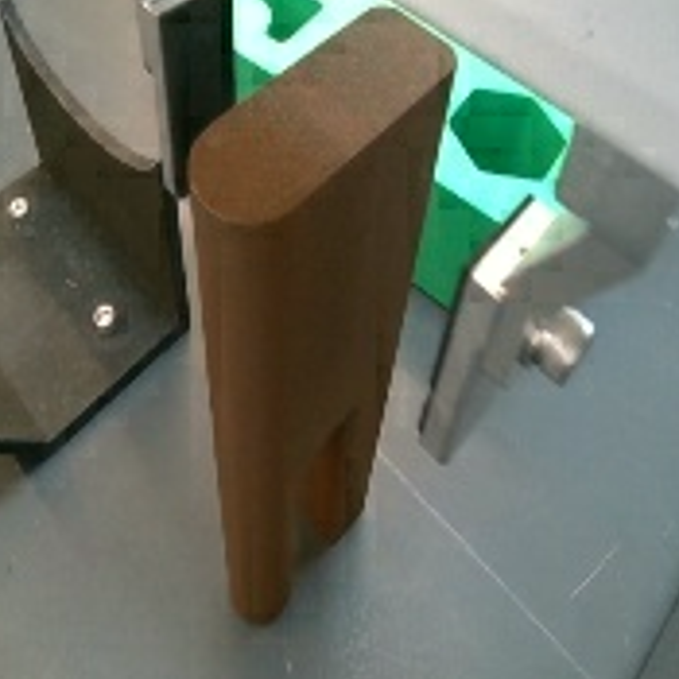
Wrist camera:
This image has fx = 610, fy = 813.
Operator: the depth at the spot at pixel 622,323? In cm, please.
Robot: I'd say 31.2 centimetres.
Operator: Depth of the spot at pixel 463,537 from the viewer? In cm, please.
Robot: I'd say 24.7 centimetres.
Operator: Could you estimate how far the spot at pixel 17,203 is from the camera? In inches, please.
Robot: The camera is 11.6 inches from the spot at pixel 17,203.
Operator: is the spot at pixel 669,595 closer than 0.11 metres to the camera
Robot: no
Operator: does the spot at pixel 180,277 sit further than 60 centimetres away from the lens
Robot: no
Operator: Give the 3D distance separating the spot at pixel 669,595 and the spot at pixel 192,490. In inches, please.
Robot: 7.5 inches or so.
